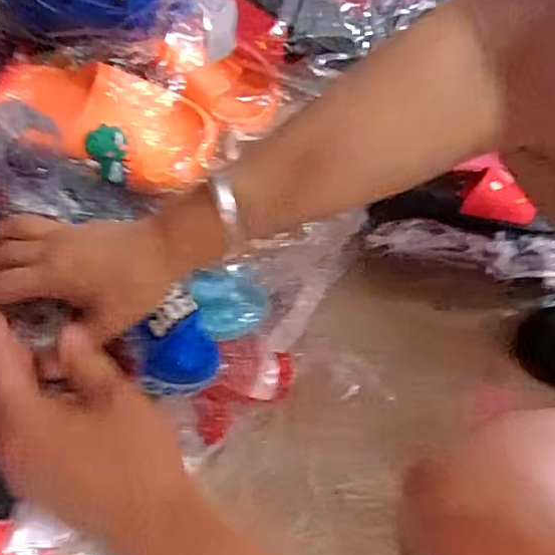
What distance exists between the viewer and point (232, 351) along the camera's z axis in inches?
22.61

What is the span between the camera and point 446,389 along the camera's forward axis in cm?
68.7

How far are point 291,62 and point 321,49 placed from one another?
2.6cm

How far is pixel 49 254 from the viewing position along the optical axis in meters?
0.36

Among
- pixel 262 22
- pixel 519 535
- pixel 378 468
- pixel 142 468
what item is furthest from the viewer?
pixel 378 468

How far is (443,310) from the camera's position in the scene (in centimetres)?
73.1

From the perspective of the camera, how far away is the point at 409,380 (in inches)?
27.13

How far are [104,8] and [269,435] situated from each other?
17.64 inches

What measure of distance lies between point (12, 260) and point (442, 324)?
528 millimetres

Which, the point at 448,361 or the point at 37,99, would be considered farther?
the point at 448,361

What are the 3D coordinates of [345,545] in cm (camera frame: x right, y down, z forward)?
(6.7, 27.5, 60.2)

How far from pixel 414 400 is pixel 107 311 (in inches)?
17.03

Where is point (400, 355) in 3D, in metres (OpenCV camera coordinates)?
(0.143, 0.093, 0.705)

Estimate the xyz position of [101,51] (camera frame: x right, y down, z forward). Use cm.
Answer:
(-14.4, -18.4, 45.0)

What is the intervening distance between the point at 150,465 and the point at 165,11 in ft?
1.03

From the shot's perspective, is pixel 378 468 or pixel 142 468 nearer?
pixel 142 468

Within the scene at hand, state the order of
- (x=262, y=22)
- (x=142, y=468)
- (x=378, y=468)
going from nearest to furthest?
1. (x=142, y=468)
2. (x=262, y=22)
3. (x=378, y=468)

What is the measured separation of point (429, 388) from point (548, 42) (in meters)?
0.47

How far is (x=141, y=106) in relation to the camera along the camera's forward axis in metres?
0.46

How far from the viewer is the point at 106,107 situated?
454 millimetres

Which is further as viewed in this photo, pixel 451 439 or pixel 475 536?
pixel 451 439

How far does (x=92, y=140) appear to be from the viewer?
1.504ft

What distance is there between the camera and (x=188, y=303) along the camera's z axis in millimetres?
467
